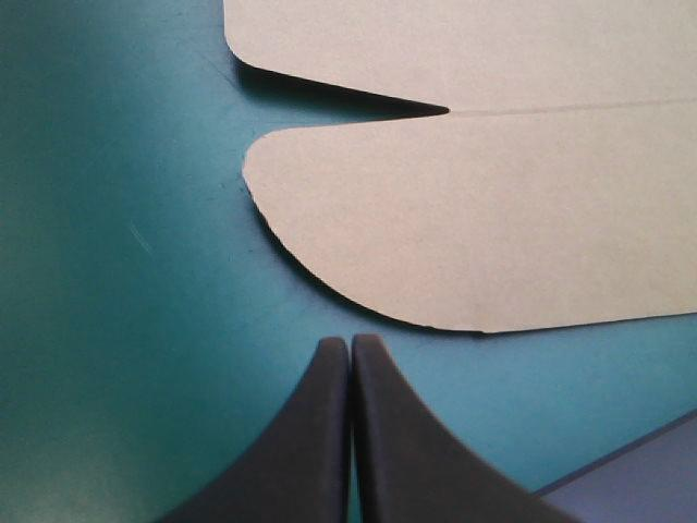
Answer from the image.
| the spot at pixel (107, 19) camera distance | 0.26 meters |
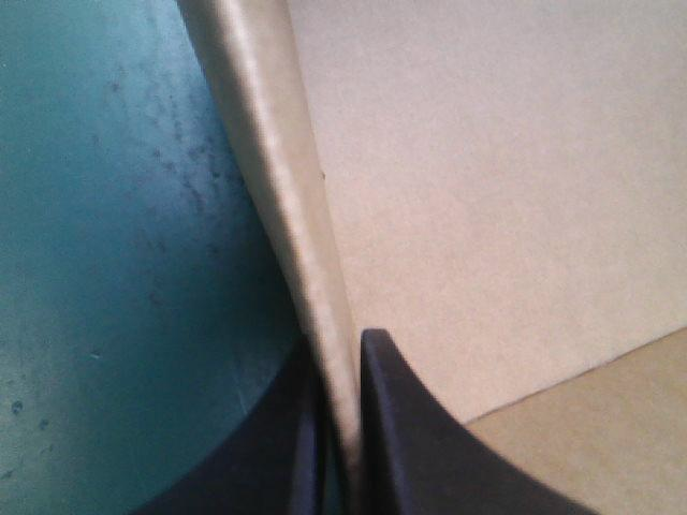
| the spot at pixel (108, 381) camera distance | 0.18 meters |
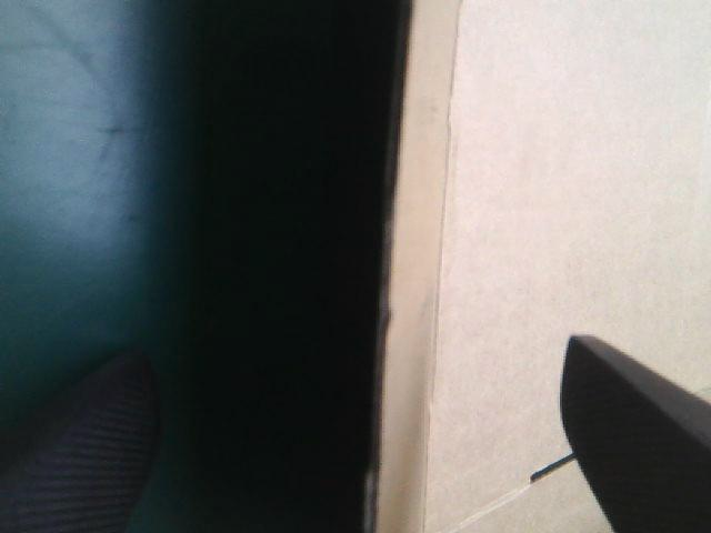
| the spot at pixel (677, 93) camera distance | 0.26 meters |
